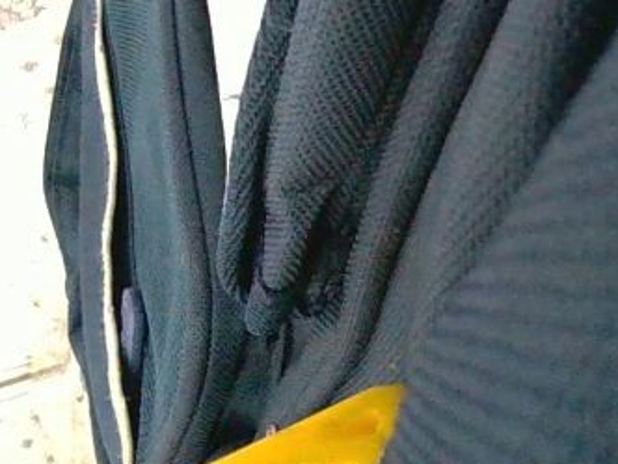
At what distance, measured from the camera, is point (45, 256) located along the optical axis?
756mm

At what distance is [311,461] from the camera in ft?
0.250

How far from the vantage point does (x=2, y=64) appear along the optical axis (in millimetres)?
562

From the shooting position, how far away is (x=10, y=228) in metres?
0.718

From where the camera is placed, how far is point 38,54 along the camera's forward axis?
56.9cm

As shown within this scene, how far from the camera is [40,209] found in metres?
0.715

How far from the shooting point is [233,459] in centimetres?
7.8

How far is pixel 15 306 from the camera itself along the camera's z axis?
828 mm

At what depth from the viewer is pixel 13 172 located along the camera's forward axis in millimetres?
661
